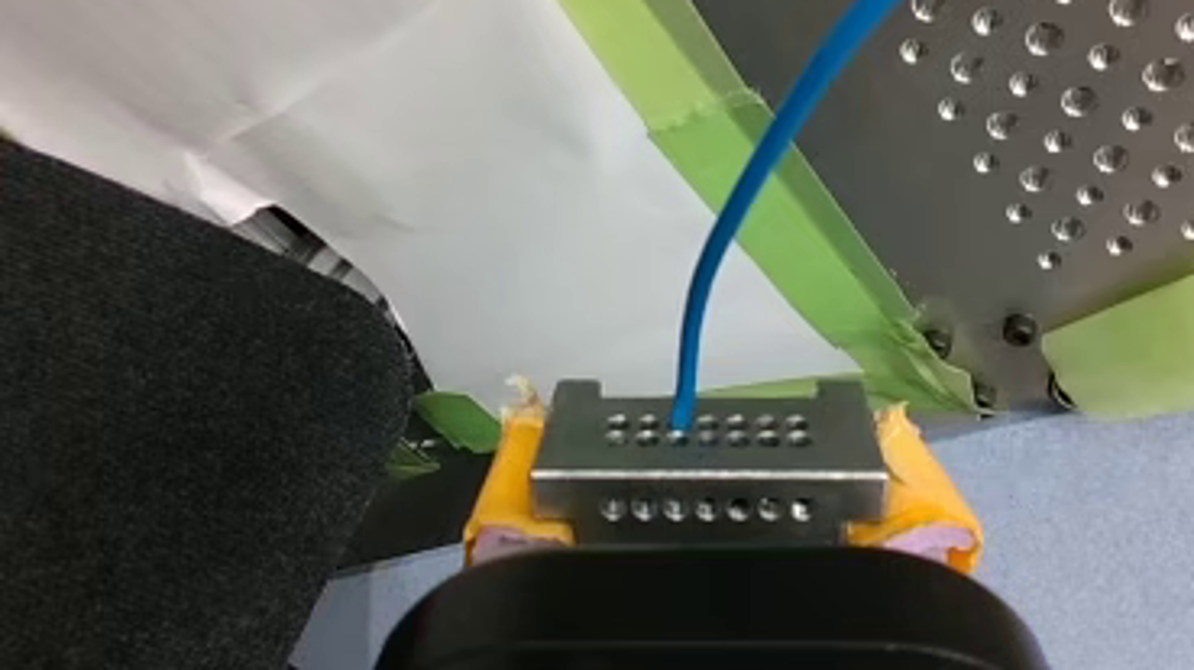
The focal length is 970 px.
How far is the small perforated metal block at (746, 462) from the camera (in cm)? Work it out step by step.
Physical size ≈ 4.0 cm
Endpoints: (535, 462), (881, 462)
Size in the image = 881 - 535 = 346 px
Depth = focal length × physical size / size in the image = 970 × 4.0 / 346 = 11.2 cm
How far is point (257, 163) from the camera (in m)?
0.451
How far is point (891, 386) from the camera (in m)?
0.372
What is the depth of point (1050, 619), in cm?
39.9
